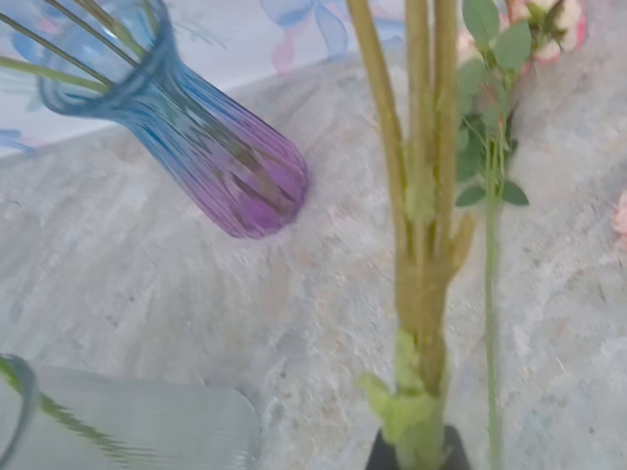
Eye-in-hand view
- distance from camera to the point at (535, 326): 36.2 centimetres.
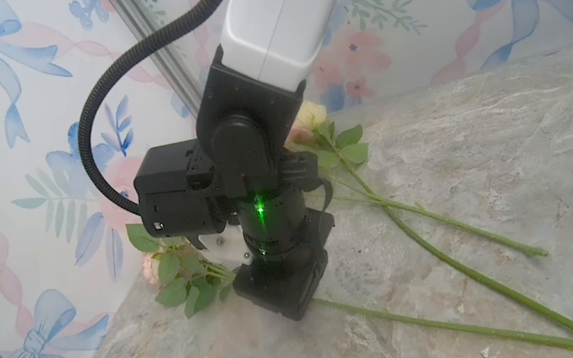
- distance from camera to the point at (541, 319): 35.4 centimetres.
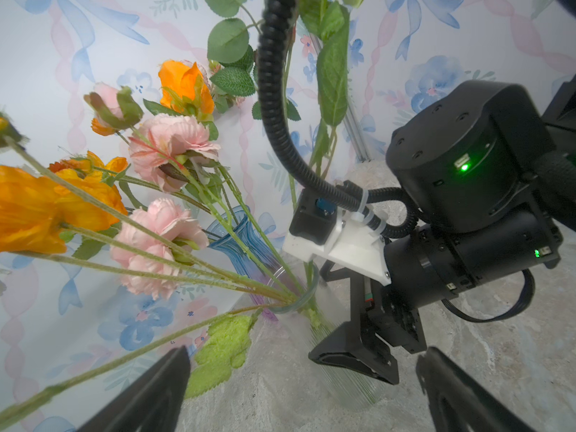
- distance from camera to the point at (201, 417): 43.5 centimetres.
